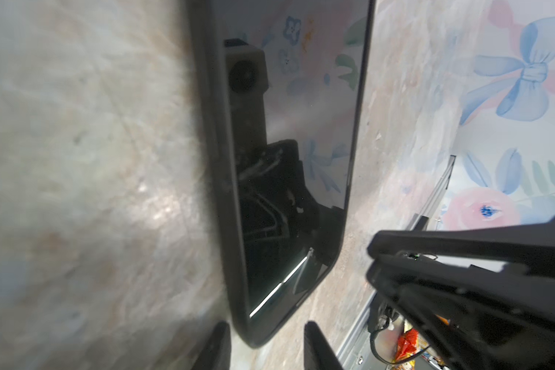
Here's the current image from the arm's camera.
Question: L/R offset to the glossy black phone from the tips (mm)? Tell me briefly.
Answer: 5 mm to the right.

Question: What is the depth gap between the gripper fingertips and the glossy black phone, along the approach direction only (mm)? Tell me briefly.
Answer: The glossy black phone: 17 mm.

